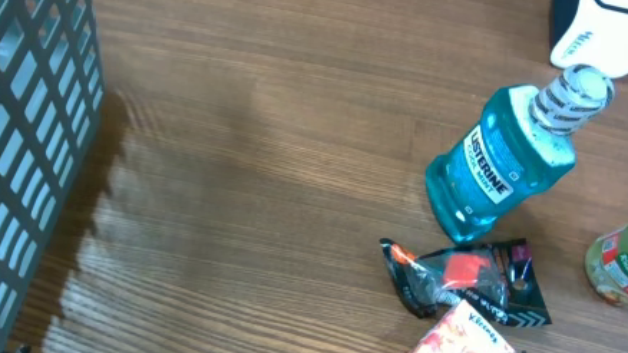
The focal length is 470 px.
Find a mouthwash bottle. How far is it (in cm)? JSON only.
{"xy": [509, 159], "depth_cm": 31.7}
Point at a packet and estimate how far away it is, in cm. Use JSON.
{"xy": [481, 274], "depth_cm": 37.7}
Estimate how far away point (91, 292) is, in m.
0.372
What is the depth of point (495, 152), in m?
0.325
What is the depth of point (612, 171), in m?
0.458
